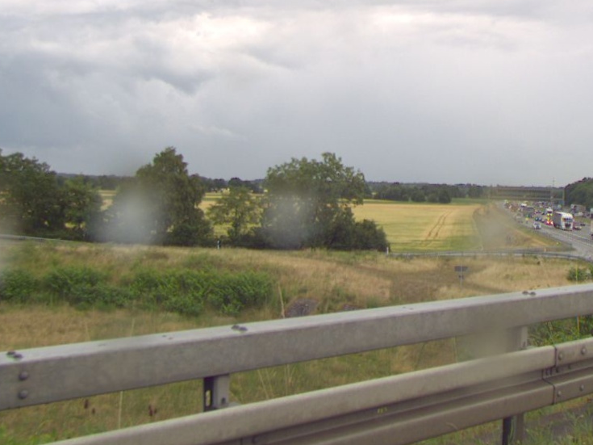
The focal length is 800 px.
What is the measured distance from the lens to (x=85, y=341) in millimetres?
63180

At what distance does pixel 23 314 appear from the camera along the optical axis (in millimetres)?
73580

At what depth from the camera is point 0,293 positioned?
81.1m

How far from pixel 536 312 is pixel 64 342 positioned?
3619 centimetres

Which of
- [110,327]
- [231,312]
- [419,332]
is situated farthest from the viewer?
[231,312]

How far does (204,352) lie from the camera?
6075cm

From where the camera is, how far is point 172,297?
78.6 m

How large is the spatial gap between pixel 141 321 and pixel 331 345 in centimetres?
1815

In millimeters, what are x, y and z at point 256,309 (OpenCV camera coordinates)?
(-3676, 7986, 76685)

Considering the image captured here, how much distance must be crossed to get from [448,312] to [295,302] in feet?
49.0

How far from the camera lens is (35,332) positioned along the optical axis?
66034mm

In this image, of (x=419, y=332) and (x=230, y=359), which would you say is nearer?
(x=230, y=359)

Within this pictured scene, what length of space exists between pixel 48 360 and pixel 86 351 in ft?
10.7

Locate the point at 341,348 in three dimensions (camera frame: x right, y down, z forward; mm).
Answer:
(3646, 9643, 64239)

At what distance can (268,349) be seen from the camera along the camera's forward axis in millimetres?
62650

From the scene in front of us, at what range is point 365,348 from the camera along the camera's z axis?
207 feet

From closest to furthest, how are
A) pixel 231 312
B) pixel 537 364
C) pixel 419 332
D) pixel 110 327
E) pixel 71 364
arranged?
pixel 537 364 → pixel 71 364 → pixel 419 332 → pixel 110 327 → pixel 231 312

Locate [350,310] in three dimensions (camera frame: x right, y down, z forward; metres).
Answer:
(4.95, 7.64, 72.51)

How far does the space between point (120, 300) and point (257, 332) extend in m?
17.6

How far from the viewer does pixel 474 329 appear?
2441 inches

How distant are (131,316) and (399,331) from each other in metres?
25.1

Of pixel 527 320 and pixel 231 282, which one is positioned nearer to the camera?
pixel 527 320
